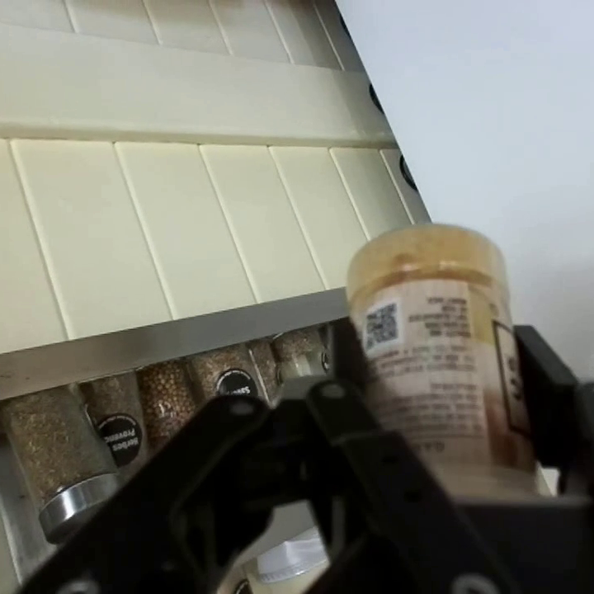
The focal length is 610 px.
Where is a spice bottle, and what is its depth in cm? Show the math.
Location: (428, 298)
Endpoints: (371, 376), (516, 353)
Size in pixels = sqrt((516 - 371)^2 + (376 - 353)^2) = 147 px
Real size ≈ 3.6 cm
Depth = focal length * real size / size in pixels = 610 * 3.6 / 147 = 14.9 cm
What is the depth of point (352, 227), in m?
0.683
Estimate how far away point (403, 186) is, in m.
0.775
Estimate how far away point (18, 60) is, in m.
0.492
